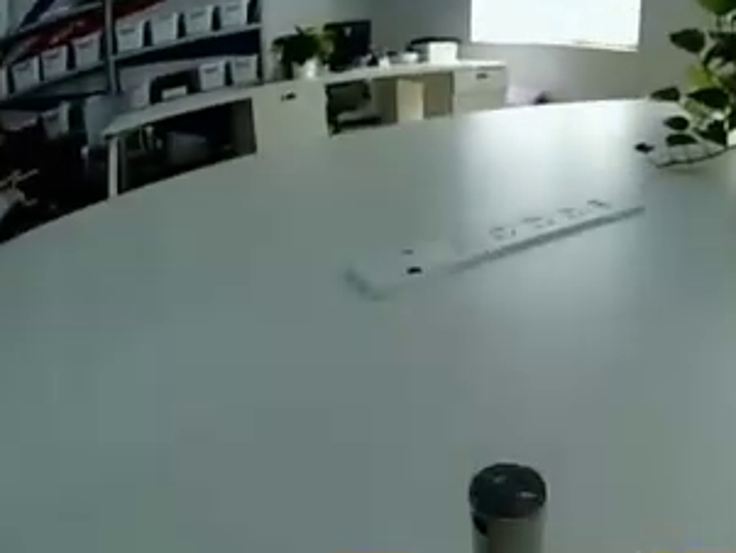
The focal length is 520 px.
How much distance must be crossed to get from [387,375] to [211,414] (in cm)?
9.8

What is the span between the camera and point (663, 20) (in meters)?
2.24

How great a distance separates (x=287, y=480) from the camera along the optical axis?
212 millimetres

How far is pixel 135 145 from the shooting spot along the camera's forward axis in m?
4.16

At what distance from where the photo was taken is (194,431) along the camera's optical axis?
0.821 feet

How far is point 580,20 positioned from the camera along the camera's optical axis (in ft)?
9.49

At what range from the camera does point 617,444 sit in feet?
0.65

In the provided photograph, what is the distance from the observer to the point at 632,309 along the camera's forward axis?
0.29 meters

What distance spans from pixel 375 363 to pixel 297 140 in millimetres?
2573

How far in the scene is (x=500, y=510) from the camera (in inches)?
4.30

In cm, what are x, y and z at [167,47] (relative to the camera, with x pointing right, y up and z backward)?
(-198.5, 208.6, -423.9)

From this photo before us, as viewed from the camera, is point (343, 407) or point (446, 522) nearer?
point (446, 522)

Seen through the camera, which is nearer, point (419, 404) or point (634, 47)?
point (419, 404)

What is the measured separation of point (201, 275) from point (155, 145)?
14.440ft

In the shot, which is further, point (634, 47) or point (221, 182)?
point (634, 47)

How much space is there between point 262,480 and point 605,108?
114.8 centimetres

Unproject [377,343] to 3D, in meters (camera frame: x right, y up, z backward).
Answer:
(0.005, -0.038, -0.298)

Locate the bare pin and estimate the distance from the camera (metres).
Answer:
(509,534), 0.110 metres
